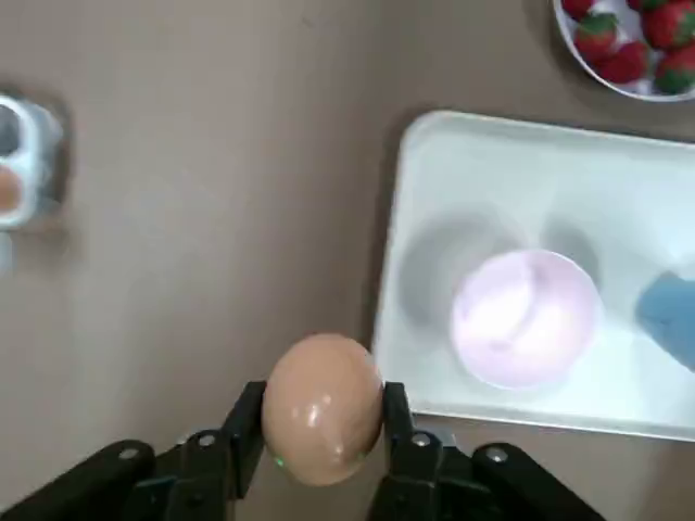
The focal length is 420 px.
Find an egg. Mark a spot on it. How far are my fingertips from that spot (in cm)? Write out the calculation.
Where the fingertips would meet: pixel (327, 403), depth ≈ 15.6 cm
Egg: pixel (323, 406), depth ≈ 12.8 cm
Ahead = object depth − fingertip depth = 12.8 − 15.6 = -2.8 cm
Right of the fingertips ≈ 0.0 cm
Down from the fingertips ≈ -0.8 cm
Straight-line distance = √(ahead² + right² + down²) = √((-2.8)² + 0.0² + (-0.8)²) = 2.9 cm
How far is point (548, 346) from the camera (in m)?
0.372
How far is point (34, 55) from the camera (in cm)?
33.3
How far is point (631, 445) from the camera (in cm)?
41.6
